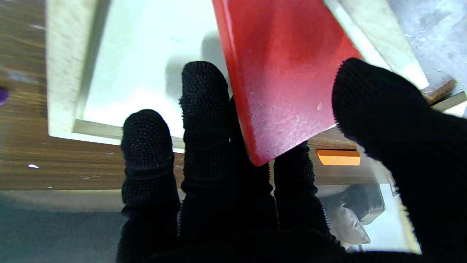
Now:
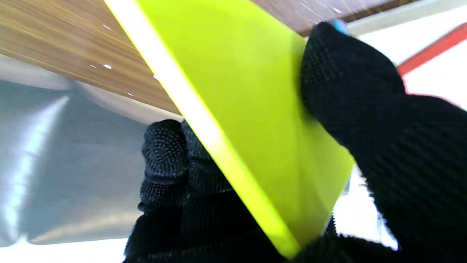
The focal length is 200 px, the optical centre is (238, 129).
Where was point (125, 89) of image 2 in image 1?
[36, 182]
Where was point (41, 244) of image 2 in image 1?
out of view
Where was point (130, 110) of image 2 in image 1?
[66, 199]
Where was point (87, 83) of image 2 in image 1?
[0, 188]
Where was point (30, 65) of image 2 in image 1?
out of view
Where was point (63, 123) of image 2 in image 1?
out of view
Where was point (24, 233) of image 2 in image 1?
out of view
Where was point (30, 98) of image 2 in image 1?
out of view
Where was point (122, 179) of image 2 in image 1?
out of view
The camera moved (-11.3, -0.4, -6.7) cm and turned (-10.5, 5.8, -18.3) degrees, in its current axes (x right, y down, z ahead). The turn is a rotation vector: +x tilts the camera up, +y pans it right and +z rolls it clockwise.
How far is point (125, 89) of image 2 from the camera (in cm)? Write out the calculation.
Same point in image 1: (36, 182)
Lens distortion: small
With the camera's turn undone = (36, 182) rotated by (10.5, -5.8, 18.3) degrees = (-10, 72)
Shift in x = -10 - 125 = -135 px
Pixels from centre = -10 - 238 = -248 px
Depth = (focal length * move right - pixels from centre * move ahead) / shift = (200 * (-11.3) - (-248) * (-6.7)) / (-135) = (-2260 - 1661.6) / (-135) = -3921.6 / (-135) = 29.0 cm
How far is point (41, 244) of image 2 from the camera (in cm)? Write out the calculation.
Same point in image 1: out of view, so can't triangulate
Depth by eye: about 26.9 cm
